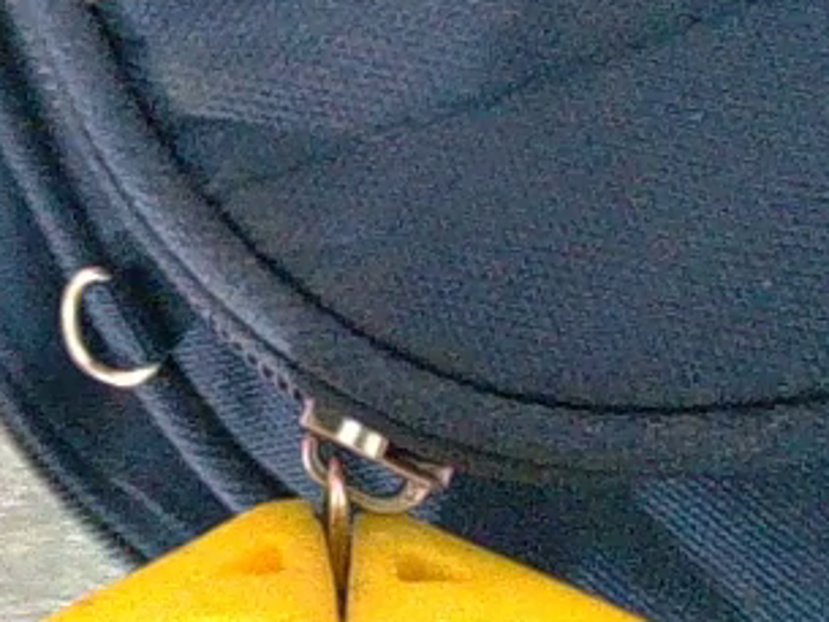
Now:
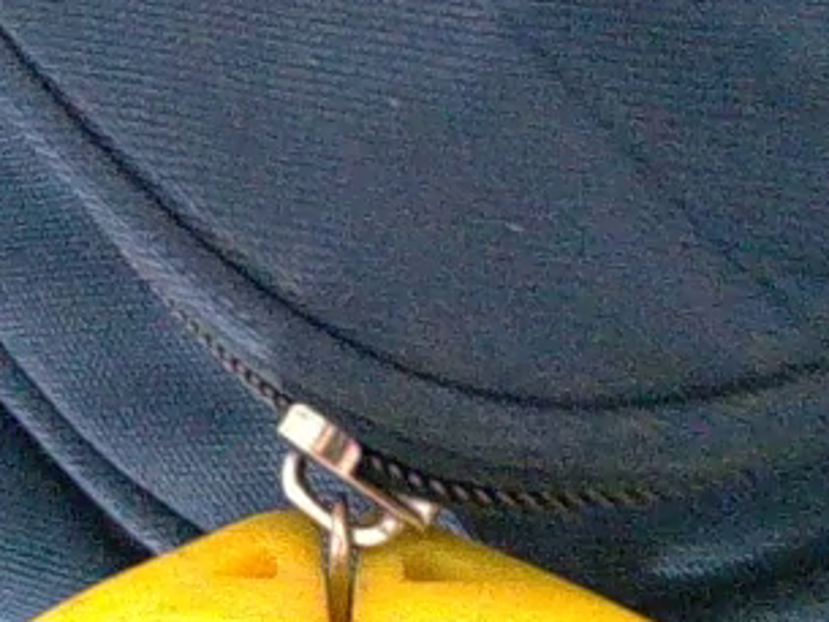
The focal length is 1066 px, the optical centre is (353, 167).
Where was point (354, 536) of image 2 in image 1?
moved
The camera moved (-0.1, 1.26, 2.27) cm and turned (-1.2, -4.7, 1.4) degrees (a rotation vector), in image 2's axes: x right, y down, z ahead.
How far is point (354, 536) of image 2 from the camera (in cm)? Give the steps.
Match in image 1: it moved, so can't triangulate
Depth by eye ≈ 8.4 cm
